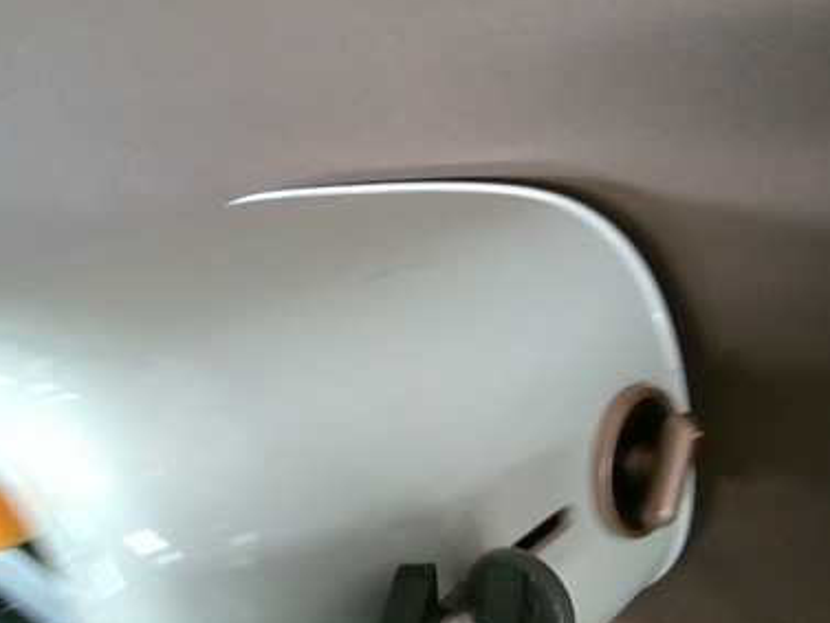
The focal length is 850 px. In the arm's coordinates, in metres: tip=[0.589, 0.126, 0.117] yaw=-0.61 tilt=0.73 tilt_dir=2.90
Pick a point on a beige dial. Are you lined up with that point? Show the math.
Beige dial: pixel (652, 467)
Spot straight below the gripper: (683, 423)
Offset right in the image ≈ -0.004 m
Offset up in the image ≈ -0.011 m
Image right, in the arm's axes = (cos(yaw), sin(yaw)) = (cos(-0.61), sin(-0.61)) = (0.820, -0.573)
Image up, in the arm's axes = (-sin(yaw), cos(yaw)) = (0.573, 0.820)
Move = offset right * image right + offset up * image up = -0.004 * (0.820, -0.573) + (-0.011) * (0.573, 0.820) = (-0.010, -0.007) m
Target = tip + move = (0.589, 0.126) + (-0.010, -0.007) = (0.579, 0.119) m
Length of the move = sqrt((-0.010)^2 + (-0.007)^2) = 0.012 m
Lined up (within 0.02 m)? 0.012 < 0.02, so yes
